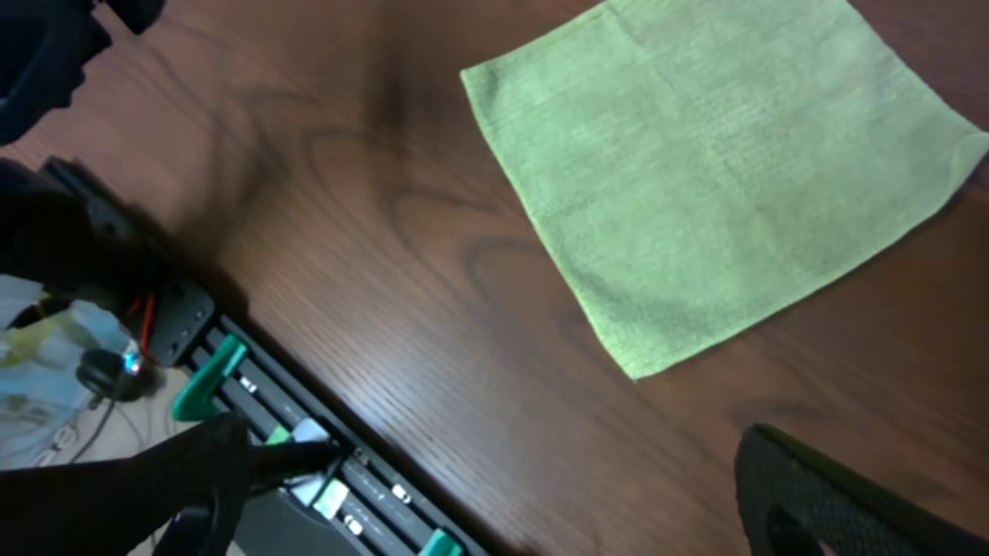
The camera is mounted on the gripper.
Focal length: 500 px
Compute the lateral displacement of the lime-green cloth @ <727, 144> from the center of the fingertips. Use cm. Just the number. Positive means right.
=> 18.2
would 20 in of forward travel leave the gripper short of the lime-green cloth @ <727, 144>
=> no
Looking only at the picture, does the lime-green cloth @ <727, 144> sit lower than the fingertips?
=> no
